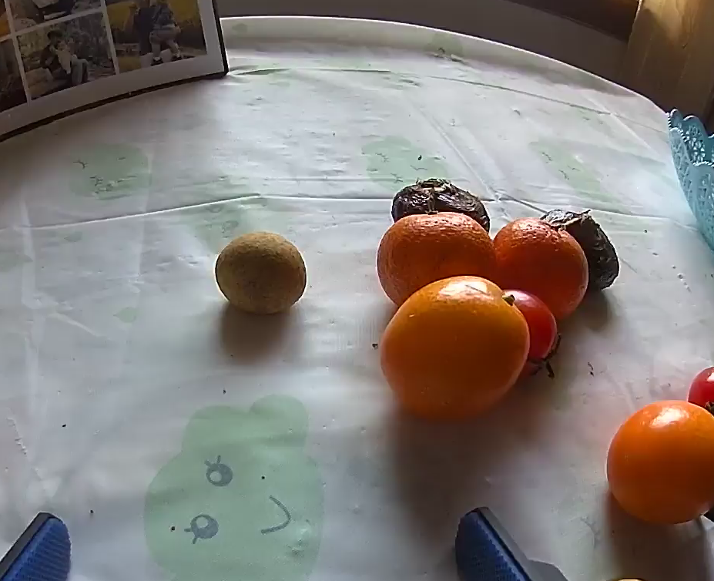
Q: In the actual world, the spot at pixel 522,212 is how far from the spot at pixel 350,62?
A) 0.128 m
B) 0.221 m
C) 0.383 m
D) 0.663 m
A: B
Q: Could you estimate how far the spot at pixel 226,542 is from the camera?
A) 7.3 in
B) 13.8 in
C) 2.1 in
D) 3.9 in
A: D
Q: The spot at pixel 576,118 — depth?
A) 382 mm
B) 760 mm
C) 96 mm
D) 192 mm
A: A
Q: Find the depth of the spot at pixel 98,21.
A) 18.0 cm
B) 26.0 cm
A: B
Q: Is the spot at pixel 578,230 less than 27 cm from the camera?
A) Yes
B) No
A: A
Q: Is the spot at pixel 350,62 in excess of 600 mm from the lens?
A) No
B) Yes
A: A
